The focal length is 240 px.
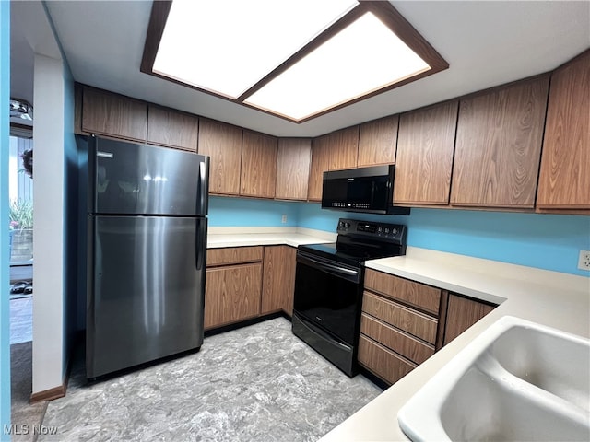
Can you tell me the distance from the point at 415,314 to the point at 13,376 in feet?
9.27

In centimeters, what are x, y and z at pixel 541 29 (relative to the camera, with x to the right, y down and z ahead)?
(106, -83, 105)

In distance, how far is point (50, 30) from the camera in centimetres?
120

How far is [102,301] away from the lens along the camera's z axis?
165 centimetres

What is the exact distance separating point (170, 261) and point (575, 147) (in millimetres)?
2532

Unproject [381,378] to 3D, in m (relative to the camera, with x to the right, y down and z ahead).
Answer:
(0.63, 1.15, 1.77)

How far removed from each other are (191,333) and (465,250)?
229cm

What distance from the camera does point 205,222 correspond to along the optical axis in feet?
6.57

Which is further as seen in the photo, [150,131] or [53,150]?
[150,131]

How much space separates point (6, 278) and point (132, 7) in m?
1.18

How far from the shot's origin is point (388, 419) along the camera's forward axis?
0.44 metres

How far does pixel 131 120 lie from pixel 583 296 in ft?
10.6

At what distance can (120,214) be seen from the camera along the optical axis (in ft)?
5.47

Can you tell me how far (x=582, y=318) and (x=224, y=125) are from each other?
2.81m

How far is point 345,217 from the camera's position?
2.77 m

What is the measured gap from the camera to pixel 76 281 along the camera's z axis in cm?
218

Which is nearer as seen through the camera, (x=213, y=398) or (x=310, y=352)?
(x=213, y=398)

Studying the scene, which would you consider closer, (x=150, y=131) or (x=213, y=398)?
(x=213, y=398)

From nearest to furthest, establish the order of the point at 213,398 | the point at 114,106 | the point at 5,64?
the point at 5,64, the point at 213,398, the point at 114,106

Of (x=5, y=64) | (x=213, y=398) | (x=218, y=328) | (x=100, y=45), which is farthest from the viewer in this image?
(x=218, y=328)

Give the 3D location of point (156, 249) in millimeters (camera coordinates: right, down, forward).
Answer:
(-1028, 208, 1804)

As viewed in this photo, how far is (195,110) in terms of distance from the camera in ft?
7.23

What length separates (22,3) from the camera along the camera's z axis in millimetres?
1029
